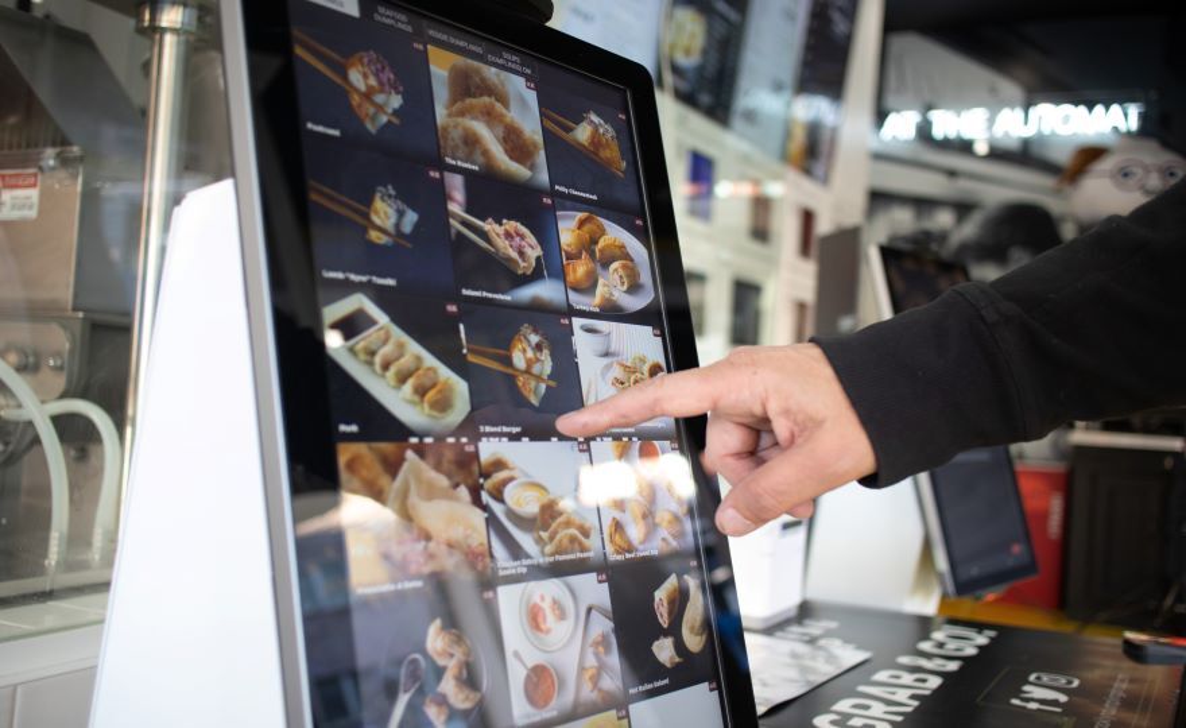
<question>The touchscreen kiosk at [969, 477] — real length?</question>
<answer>I'd guess 0.53 m.</answer>
